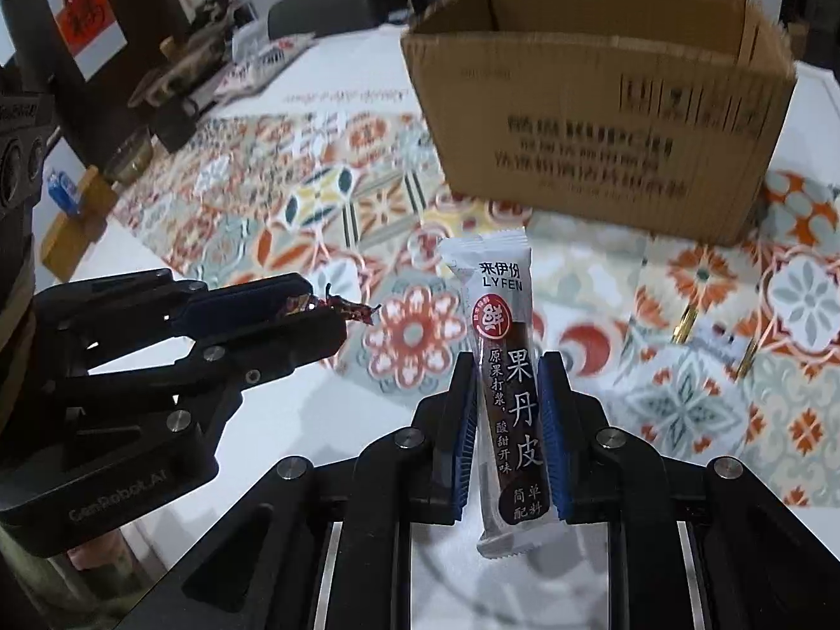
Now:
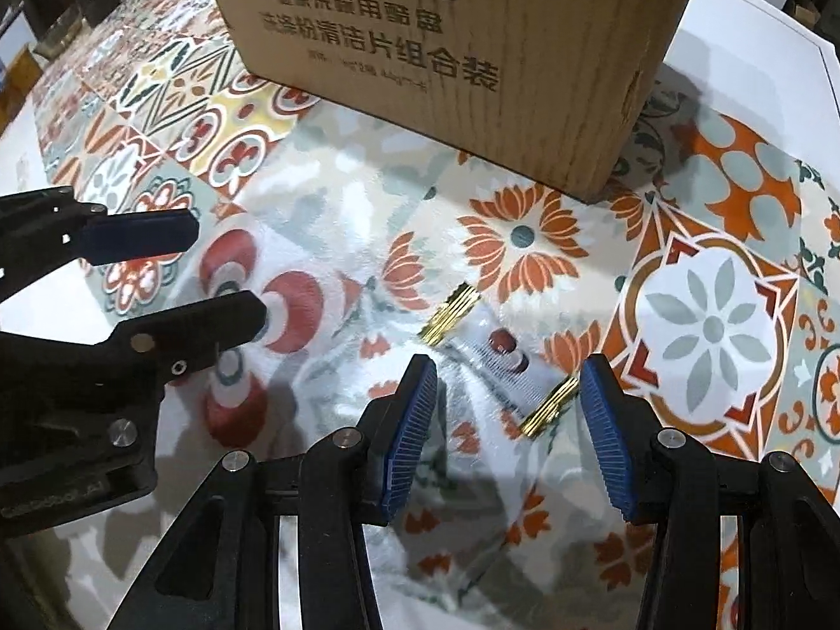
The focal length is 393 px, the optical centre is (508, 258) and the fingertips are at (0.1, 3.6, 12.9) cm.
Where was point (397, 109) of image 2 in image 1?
[608, 213]
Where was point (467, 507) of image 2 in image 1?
[723, 426]
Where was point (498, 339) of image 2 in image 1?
[715, 329]
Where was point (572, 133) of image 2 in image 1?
[724, 214]
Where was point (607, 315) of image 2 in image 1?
[757, 306]
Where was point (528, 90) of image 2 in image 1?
[702, 196]
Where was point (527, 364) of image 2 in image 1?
[733, 337]
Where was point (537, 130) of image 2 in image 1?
[704, 215]
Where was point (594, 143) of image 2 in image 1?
[735, 216]
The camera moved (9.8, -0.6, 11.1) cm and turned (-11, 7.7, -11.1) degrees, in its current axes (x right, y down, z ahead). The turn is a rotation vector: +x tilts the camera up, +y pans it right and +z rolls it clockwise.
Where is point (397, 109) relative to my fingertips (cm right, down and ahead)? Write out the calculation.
Same point in image 1: (608, 213)
Lens distortion: too large to triangulate
Estimated depth ≈ 16.8 cm
Right of the camera ≈ -5.2 cm
Down from the camera ≈ -6.9 cm
Offset = (right, down, depth) - fingertips = (-5.2, -6.9, 16.8) - (0.1, 3.6, 12.9) = (-5.3, -10.5, 3.9) cm
If I closed now, would that point be between the fingertips? no
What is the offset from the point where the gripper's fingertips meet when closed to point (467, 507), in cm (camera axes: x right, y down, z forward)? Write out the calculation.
Same point in image 1: (723, 426)
Lens distortion: too large to triangulate
Estimated depth ≈ 11.7 cm
Right of the camera ≈ -1.5 cm
Down from the camera ≈ 8.7 cm
Offset = (right, down, depth) - fingertips = (-1.5, 8.7, 11.7) - (0.1, 3.6, 12.9) = (-1.6, 5.1, -1.2) cm
If I closed now, would that point be between the fingertips? no
